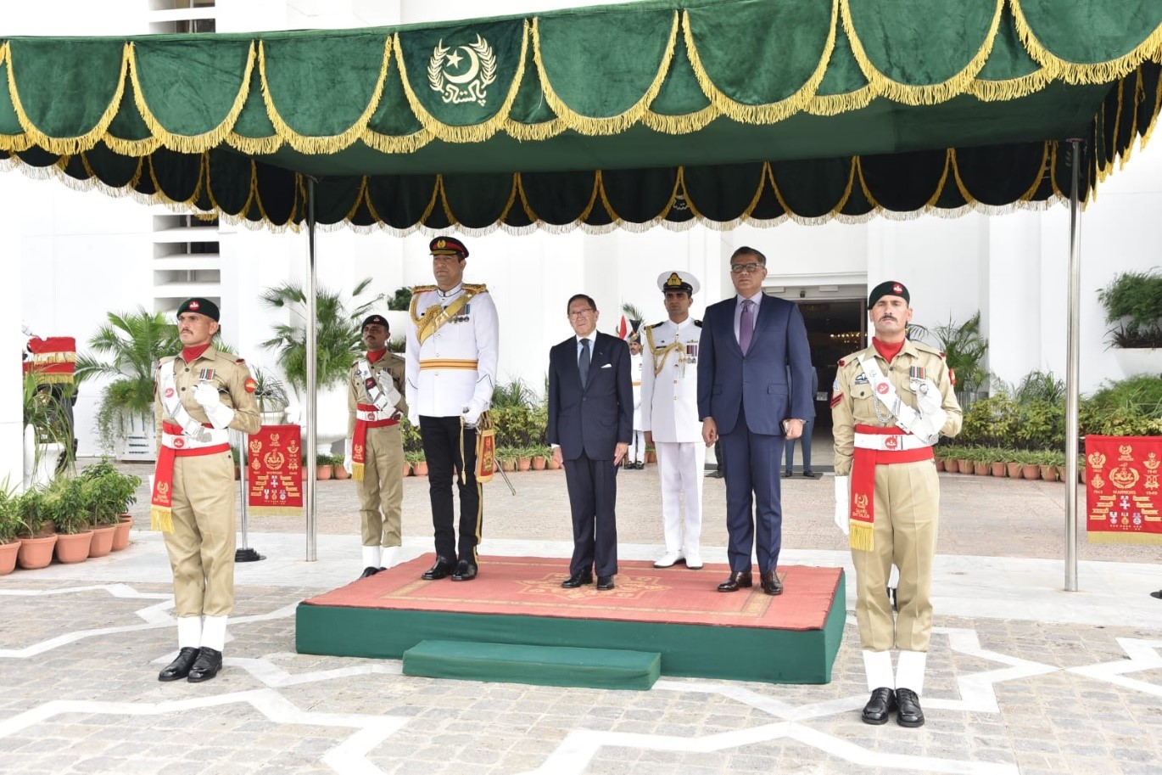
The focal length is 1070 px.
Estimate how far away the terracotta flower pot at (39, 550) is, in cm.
811.7
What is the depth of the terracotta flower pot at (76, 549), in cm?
839.1
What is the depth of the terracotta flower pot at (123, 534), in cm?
903.1
